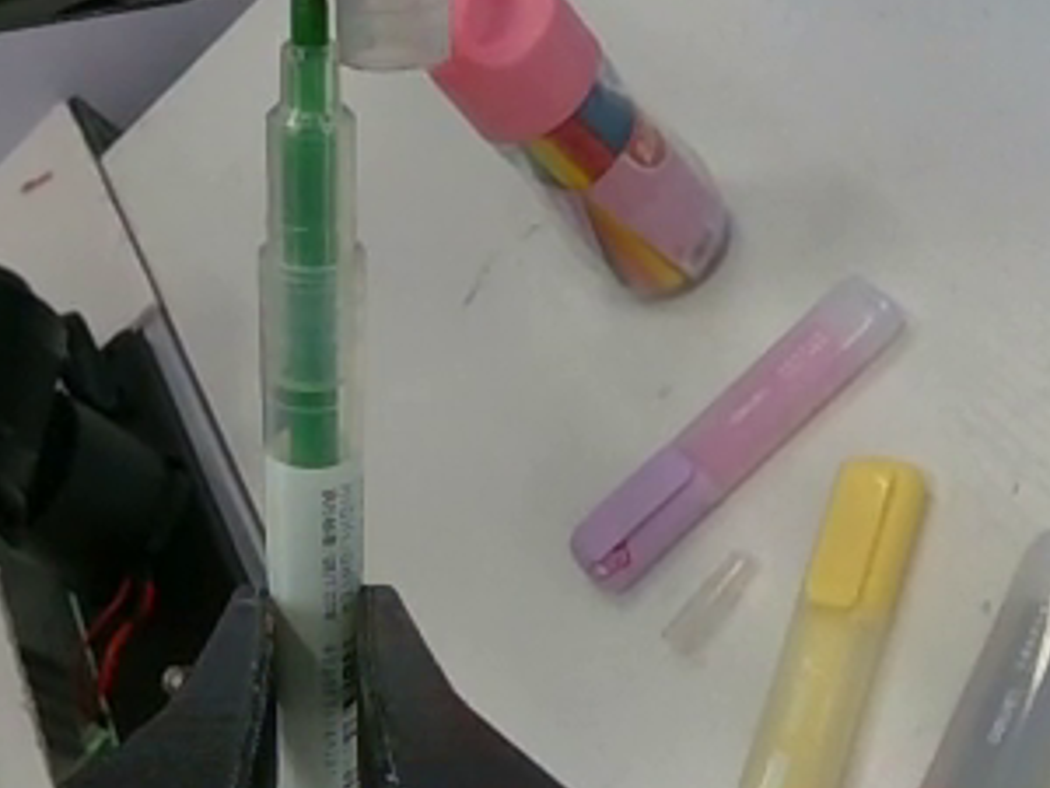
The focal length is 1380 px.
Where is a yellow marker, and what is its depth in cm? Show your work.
Location: (855, 576)
Edge pixels: (784, 655), (871, 683)
Size in pixels = √((871 - 784)² + (683 - 655)²) = 91 px
True size ≈ 2.2 cm
Distance from the camera = focal length × true size / size in pixels = 1380 × 2.2 / 91 = 33.4 cm
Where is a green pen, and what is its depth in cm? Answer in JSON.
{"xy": [313, 260], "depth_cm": 12.5}
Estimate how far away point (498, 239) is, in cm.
51.2
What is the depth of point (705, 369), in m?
0.43
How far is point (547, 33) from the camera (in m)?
0.36
